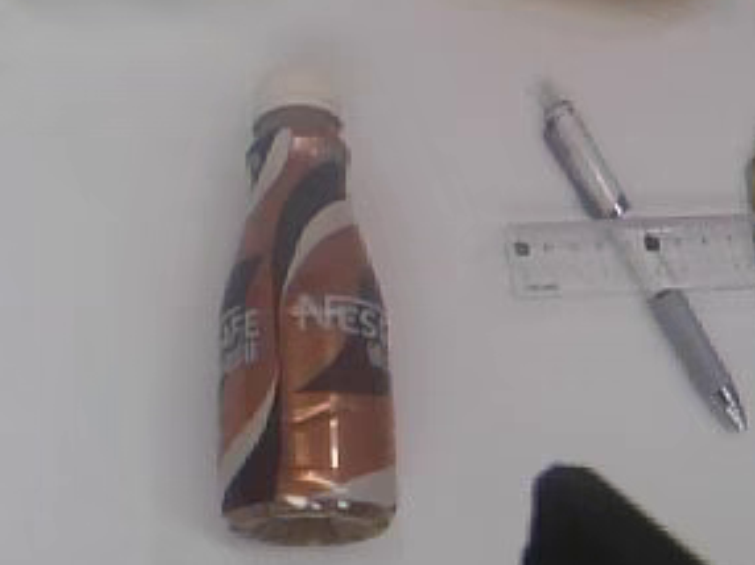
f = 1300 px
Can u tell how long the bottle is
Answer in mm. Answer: ~154 millimeters
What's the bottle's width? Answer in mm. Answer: ~55 millimeters
